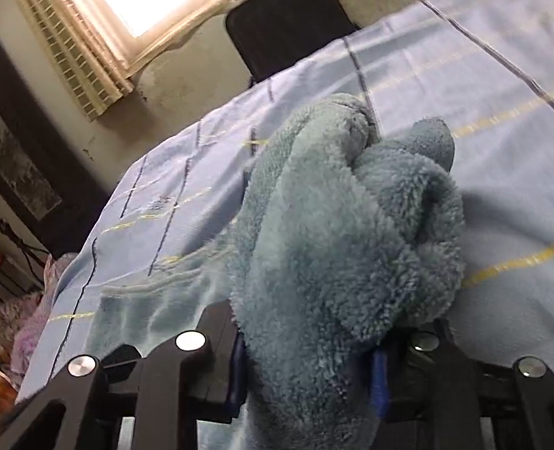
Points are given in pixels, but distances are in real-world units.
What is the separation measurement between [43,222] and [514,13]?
2100mm

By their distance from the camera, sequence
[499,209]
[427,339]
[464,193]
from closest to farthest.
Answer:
[427,339], [499,209], [464,193]

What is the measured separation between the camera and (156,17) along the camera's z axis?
1268 mm

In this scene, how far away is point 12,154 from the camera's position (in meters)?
1.431

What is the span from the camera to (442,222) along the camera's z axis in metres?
0.088

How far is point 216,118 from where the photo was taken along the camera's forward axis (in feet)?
2.063

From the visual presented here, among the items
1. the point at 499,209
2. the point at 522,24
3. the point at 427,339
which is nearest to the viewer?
the point at 427,339

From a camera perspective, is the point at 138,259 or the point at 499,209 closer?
the point at 499,209

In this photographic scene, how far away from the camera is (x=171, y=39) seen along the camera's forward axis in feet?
4.148

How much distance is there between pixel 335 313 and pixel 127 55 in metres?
1.625

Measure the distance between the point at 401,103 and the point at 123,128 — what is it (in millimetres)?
1472

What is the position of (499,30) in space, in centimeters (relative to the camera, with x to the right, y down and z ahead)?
(27.3, -23.5, 33.5)

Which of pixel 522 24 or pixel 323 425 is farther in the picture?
pixel 522 24

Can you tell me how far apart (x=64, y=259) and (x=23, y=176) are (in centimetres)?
49.4

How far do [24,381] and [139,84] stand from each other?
130.7cm

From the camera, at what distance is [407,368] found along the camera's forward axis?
7.3 cm

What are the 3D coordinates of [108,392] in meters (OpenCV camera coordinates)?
(-0.038, 0.038, 0.069)

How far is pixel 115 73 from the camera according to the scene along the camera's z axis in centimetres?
124.0

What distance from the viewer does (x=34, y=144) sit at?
1408mm

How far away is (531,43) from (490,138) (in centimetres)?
17.0

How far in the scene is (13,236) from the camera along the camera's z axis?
180.4 centimetres

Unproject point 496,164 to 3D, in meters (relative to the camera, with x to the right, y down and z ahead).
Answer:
(0.160, -0.041, 0.225)

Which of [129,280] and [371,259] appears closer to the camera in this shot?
[371,259]
